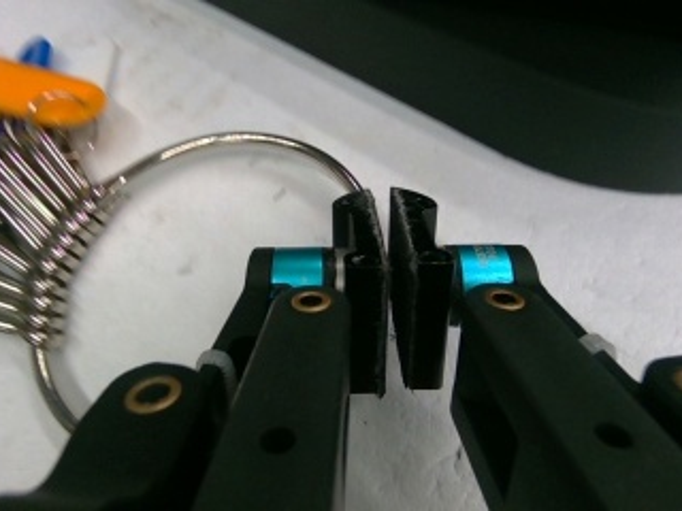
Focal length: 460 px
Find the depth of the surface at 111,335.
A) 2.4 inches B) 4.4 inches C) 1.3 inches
B
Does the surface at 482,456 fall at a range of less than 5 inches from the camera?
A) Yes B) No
A
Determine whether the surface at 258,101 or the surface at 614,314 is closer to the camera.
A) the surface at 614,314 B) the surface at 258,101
A
